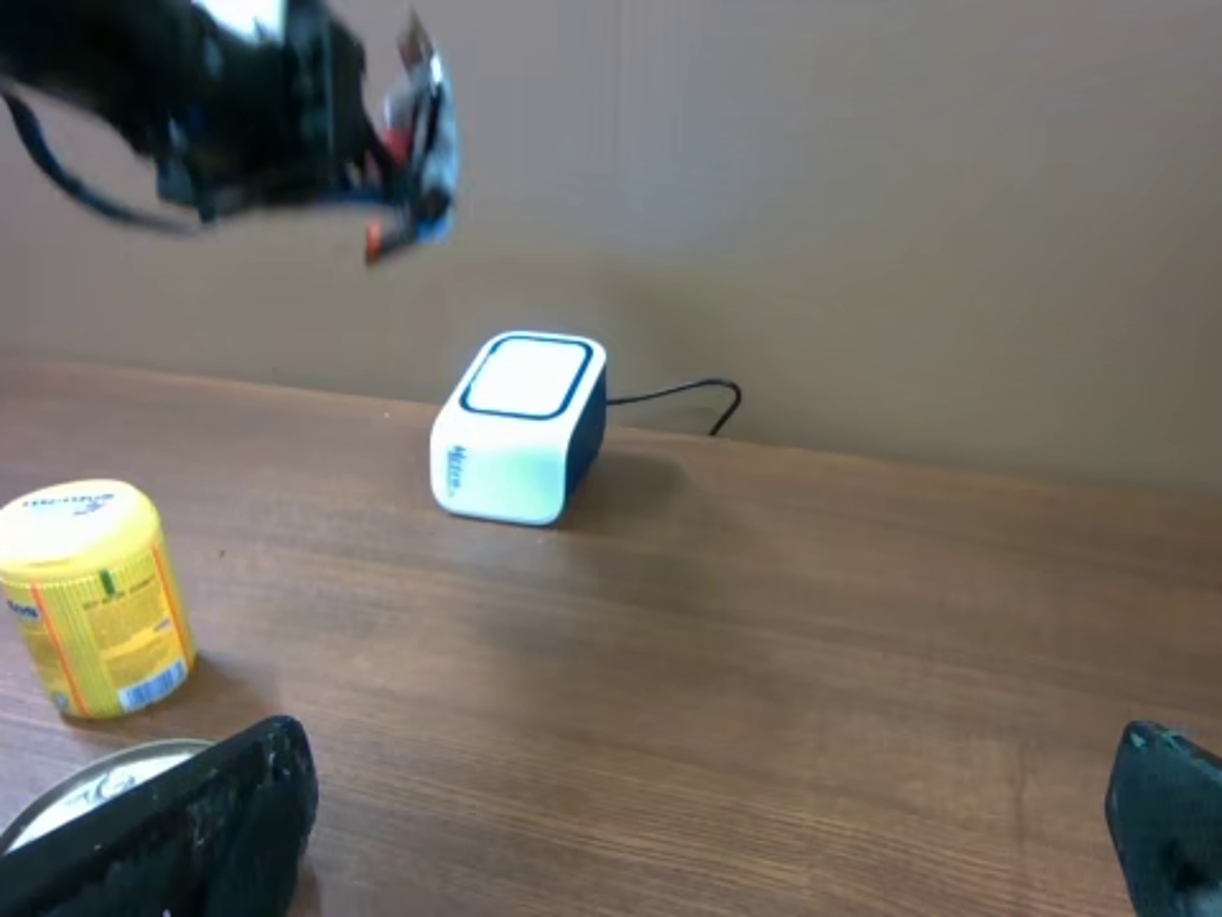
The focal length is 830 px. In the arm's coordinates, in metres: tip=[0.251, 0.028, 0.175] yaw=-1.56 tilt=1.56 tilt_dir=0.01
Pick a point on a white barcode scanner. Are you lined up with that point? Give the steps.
White barcode scanner: at (520, 429)
Going straight down, the gripper lands: below the image
Gap right in the image ≈ -0.114 m
Gap up in the image ≈ 0.394 m
Image right, in the arm's axes = (cos(yaw), sin(yaw)) = (cos(-1.56), sin(-1.56)) = (0.011, -1.000)
Image up, in the arm's axes = (-sin(yaw), cos(yaw)) = (1.000, 0.011)
Move = gap right × image right + gap up × image up = -0.114 × (0.011, -1.000) + 0.394 × (1.000, 0.011) = (0.393, 0.118) m
New position = tip + move = (0.251, 0.028) + (0.393, 0.118) = (0.644, 0.146) m
Length of the move = √(0.393² + 0.118²) = 0.410 m
Lined up (within 0.02 m)? 0.410 ≥ 0.02, so no
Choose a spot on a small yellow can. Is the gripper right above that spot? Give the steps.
Small yellow can: at (72, 538)
Going straight down, the gripper lands: below the image
Gap right in the image ≈ -0.252 m
Gap up in the image ≈ 0.210 m
Image right, in the arm's axes = (cos(yaw), sin(yaw)) = (cos(-1.56), sin(-1.56)) = (0.011, -1.000)
Image up, in the arm's axes = (-sin(yaw), cos(yaw)) = (1.000, 0.011)
Move = gap right × image right + gap up × image up = -0.252 × (0.011, -1.000) + 0.210 × (1.000, 0.011) = (0.207, 0.254) m
New position = tip + move = (0.251, 0.028) + (0.207, 0.254) = (0.458, 0.282) m
Length of the move = √(0.207² + 0.254²) = 0.328 m
Lined up (within 0.02 m)? 0.328 ≥ 0.02, so no
